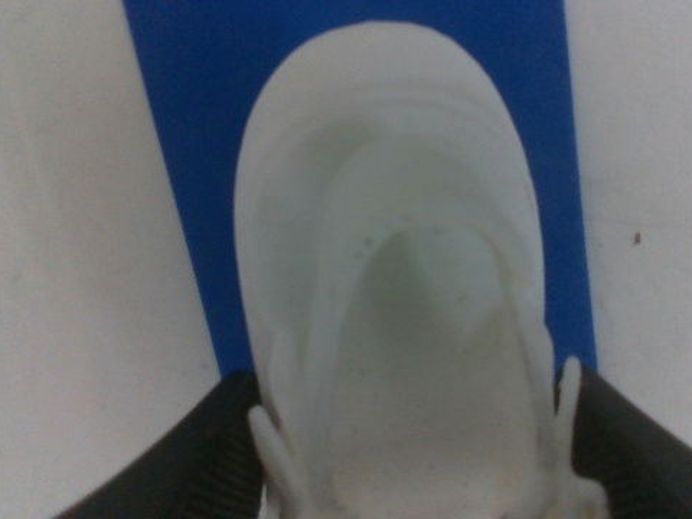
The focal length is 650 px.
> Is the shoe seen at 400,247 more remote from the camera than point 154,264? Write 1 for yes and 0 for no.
0
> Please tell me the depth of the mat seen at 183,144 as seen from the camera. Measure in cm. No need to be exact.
16 cm
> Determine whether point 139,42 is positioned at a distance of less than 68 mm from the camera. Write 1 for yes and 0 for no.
0
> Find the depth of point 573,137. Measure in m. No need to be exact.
0.14 m
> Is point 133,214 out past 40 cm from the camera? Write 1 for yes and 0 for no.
0
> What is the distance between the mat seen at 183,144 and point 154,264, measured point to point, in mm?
32 mm
